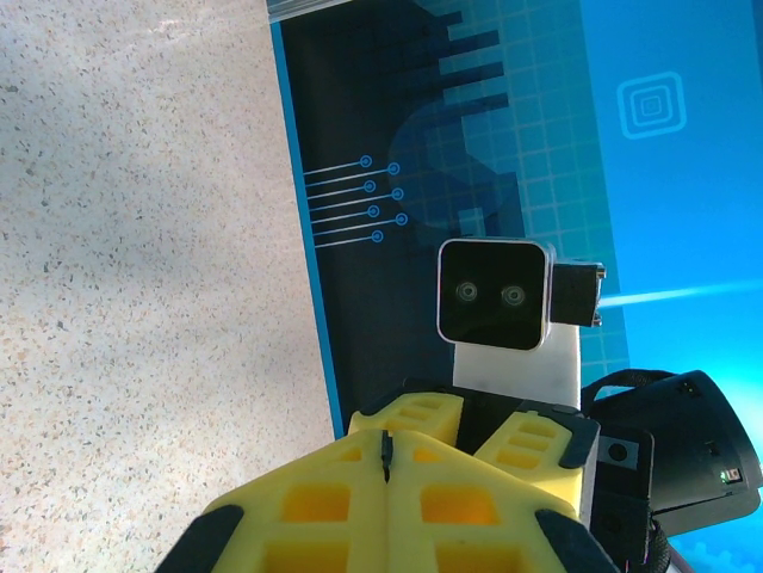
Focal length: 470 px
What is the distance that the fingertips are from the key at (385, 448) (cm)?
approx. 1.4 cm

